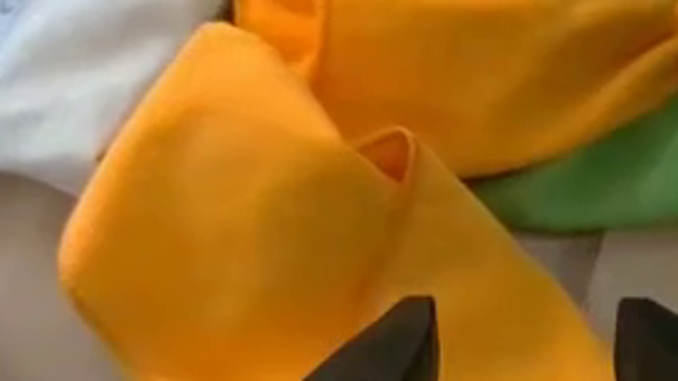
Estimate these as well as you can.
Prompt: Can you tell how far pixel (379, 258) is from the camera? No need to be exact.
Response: roughly 28 centimeters

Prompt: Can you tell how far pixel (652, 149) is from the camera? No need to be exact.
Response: roughly 31 centimeters

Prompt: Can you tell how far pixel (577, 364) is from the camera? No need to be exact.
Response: roughly 29 centimeters

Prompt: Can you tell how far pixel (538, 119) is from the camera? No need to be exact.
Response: roughly 30 centimeters

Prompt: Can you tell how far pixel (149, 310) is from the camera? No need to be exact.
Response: roughly 30 centimeters

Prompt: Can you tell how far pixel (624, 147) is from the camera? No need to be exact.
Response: roughly 31 centimeters

